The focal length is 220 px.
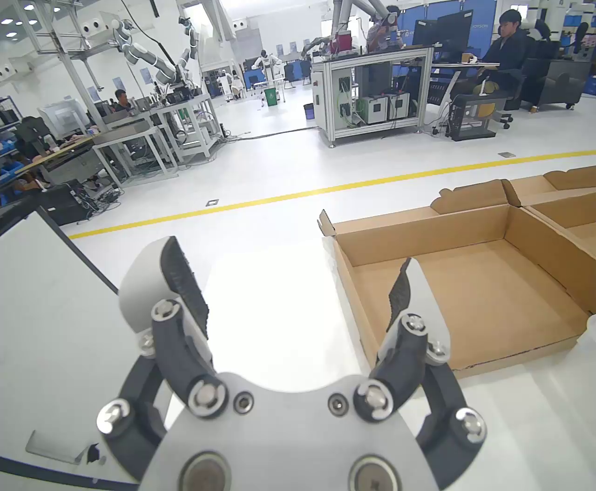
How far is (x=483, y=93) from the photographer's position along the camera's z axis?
2334mm

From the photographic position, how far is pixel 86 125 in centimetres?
319.2

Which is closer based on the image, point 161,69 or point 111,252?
point 111,252

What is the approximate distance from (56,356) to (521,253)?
34.08 inches

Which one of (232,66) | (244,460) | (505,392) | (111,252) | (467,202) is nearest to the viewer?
(244,460)

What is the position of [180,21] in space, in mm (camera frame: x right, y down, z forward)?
(-1716, -3539, 3182)

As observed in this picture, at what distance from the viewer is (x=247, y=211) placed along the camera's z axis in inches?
80.00

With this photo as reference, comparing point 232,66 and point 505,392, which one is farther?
point 232,66

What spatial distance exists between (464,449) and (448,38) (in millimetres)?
3621

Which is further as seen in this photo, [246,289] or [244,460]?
[246,289]

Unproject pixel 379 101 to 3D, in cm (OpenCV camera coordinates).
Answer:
(109.4, -181.6, 267.0)

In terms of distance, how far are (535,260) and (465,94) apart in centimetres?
303.3

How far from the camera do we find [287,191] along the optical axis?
2213mm

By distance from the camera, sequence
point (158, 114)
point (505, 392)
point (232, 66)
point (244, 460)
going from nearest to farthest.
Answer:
1. point (244, 460)
2. point (505, 392)
3. point (158, 114)
4. point (232, 66)

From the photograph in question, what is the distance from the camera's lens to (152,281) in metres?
0.083

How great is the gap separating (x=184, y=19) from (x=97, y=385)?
4892 millimetres

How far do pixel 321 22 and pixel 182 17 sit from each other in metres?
3.527

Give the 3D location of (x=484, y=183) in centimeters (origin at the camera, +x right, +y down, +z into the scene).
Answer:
(38.0, -12.6, 41.6)

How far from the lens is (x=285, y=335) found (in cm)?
33.0

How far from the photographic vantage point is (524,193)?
53.8 cm

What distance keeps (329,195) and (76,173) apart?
11.524 feet

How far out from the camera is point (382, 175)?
213.5 centimetres

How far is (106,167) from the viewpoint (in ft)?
10.385
